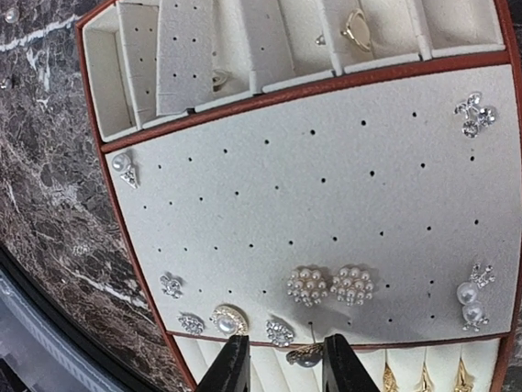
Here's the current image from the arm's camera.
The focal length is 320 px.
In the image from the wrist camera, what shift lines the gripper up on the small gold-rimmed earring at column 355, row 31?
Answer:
right 2.0 centimetres, up 9.3 centimetres
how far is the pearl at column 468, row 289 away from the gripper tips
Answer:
~6.0 centimetres
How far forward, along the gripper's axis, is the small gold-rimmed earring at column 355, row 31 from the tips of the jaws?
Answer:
~3.1 centimetres
